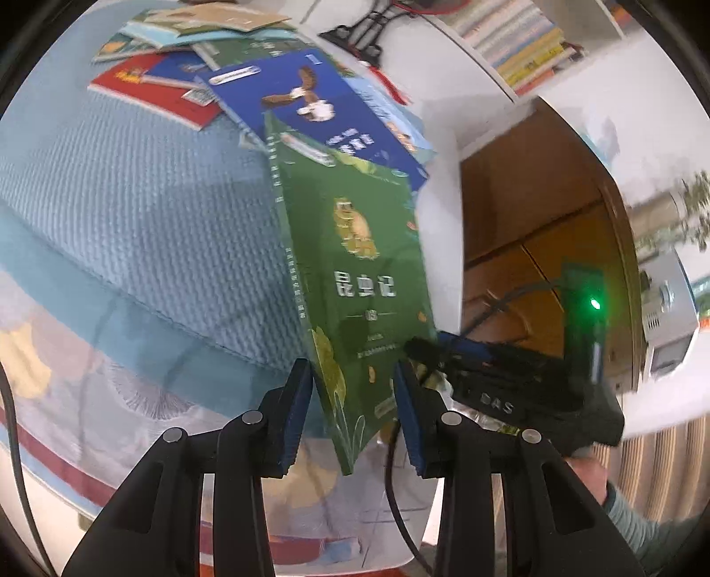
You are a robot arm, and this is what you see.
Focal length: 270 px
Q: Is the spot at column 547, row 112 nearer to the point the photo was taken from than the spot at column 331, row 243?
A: no
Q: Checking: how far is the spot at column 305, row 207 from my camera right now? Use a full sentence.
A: Looking through the camera, the spot at column 305, row 207 is about 16.5 centimetres away.
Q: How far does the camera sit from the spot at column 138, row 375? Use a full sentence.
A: The picture puts the spot at column 138, row 375 at a depth of 11.0 centimetres.
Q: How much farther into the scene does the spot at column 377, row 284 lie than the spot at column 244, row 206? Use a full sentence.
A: Depth-wise, the spot at column 377, row 284 exceeds the spot at column 244, row 206 by 3.1 centimetres.
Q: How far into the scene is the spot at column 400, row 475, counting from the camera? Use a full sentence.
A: The camera depth at the spot at column 400, row 475 is 19.3 centimetres.
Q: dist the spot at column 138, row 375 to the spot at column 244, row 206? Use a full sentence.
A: The spot at column 244, row 206 lies at a distance from the spot at column 138, row 375 of about 13.0 centimetres.
